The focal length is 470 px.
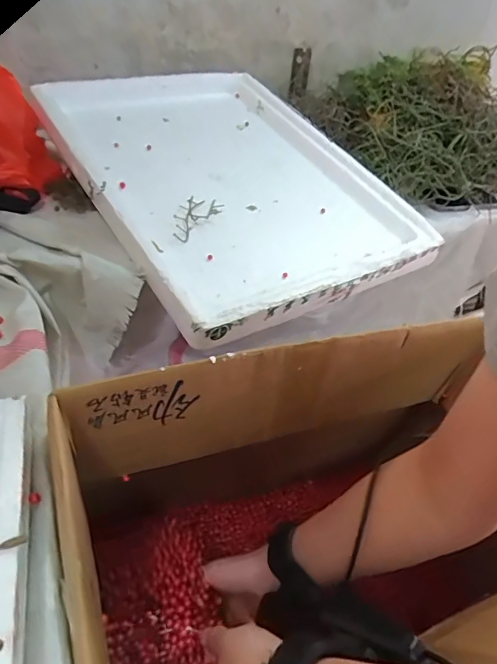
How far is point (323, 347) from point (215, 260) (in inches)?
10.51

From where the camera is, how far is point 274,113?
36.41 inches

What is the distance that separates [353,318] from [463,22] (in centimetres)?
80.7

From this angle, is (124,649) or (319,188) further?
(319,188)

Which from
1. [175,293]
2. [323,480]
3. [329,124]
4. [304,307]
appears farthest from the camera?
[329,124]

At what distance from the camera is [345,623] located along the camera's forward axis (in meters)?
0.30

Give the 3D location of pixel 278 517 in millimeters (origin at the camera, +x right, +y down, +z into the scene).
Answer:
(42, 262, 657)

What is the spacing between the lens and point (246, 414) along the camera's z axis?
0.43 m

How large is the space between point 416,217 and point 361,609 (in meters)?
0.59

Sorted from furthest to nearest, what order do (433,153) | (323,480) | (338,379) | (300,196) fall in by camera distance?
(433,153) > (300,196) > (323,480) > (338,379)

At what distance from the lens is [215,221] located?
685 millimetres

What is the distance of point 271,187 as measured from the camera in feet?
2.52

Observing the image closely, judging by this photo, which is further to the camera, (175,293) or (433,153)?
(433,153)

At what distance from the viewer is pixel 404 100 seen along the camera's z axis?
0.94m

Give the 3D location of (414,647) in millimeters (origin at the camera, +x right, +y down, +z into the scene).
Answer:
(98, 185, 273)

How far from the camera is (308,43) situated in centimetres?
103.1

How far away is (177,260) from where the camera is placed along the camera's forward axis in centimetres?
59.6

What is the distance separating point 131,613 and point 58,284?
380 mm

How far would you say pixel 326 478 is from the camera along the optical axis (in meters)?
0.70

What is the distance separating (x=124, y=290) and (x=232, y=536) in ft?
1.13

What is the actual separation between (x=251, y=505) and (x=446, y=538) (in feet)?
1.23

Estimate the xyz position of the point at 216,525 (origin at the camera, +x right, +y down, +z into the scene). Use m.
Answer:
(-0.042, 0.253, 0.609)

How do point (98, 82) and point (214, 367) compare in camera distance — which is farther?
point (98, 82)
